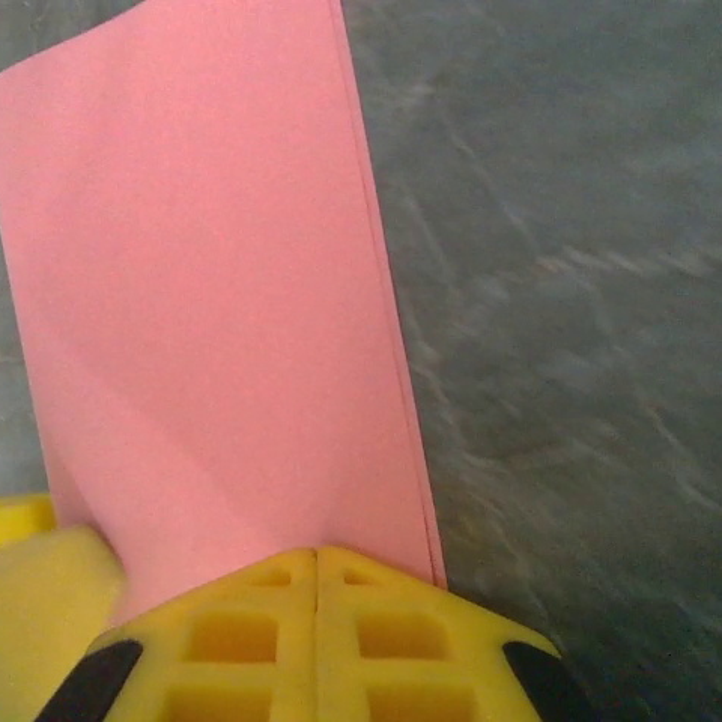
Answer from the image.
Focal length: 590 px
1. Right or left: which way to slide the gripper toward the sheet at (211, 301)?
left
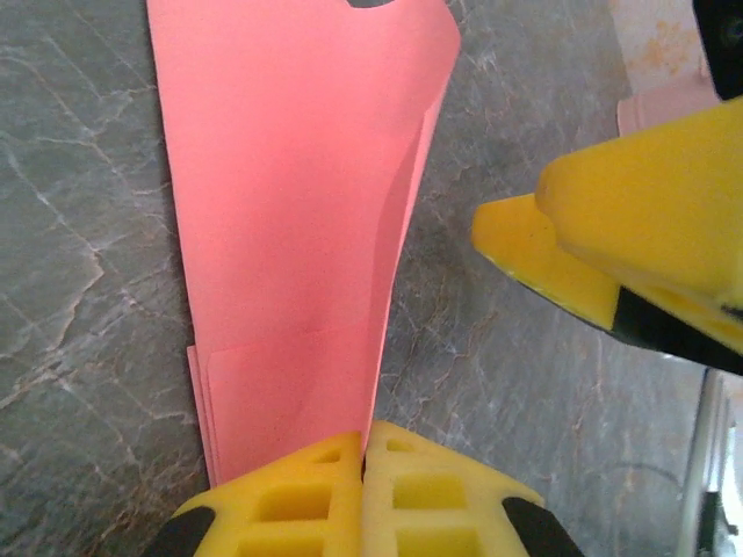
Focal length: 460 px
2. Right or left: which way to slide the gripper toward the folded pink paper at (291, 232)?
left
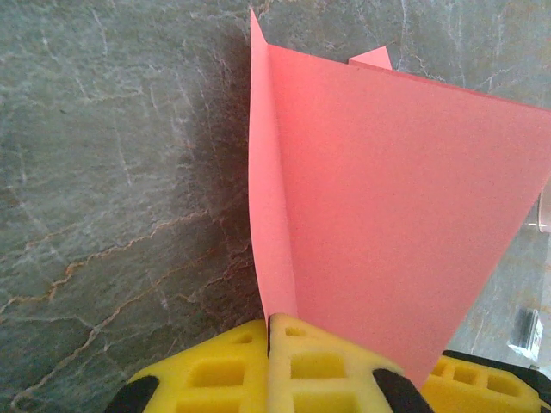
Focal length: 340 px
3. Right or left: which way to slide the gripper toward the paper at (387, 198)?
right
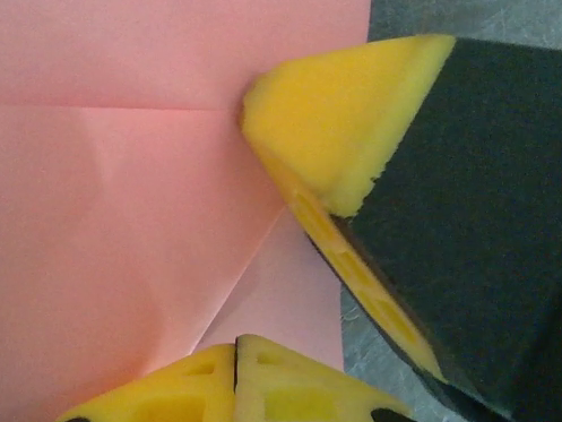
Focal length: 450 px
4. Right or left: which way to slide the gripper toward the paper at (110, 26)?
left
